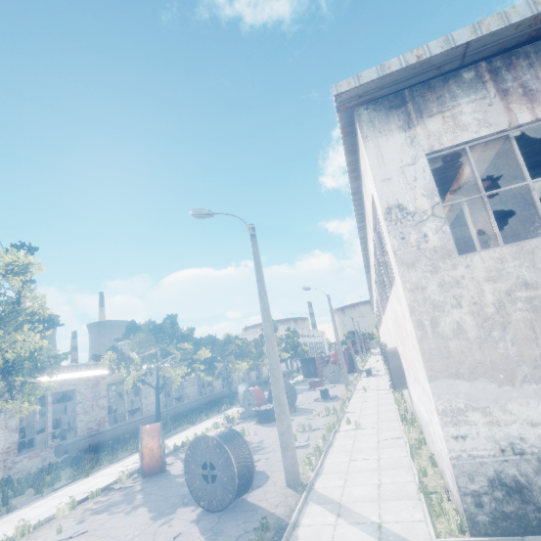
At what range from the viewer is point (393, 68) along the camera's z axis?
24.4ft

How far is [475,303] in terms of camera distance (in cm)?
649

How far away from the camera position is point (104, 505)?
434 inches

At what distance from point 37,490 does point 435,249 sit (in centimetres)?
1788

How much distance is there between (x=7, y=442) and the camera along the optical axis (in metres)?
17.4

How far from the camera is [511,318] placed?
6.23 m

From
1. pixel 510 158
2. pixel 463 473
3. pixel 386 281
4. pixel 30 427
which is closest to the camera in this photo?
pixel 463 473

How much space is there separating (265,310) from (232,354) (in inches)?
900

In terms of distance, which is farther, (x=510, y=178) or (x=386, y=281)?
(x=510, y=178)

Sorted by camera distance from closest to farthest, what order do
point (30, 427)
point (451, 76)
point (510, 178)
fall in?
point (451, 76) < point (510, 178) < point (30, 427)

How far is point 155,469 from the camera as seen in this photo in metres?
12.8

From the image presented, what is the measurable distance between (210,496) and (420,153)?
1090cm

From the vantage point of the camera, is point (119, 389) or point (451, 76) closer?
point (451, 76)

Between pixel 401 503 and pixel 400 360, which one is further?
pixel 400 360

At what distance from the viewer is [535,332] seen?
238 inches

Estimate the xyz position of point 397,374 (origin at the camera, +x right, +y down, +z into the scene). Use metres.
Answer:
(5.75, 4.70, 13.79)

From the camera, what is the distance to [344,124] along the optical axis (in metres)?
8.89

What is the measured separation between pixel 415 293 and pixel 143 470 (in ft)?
41.6

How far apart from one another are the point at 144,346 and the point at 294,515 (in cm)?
1718

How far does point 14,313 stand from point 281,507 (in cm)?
1304

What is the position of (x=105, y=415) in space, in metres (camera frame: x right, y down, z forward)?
(-12.29, 10.85, 23.47)

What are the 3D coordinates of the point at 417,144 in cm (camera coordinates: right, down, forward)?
(359, -306, 761)

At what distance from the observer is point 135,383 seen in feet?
75.8
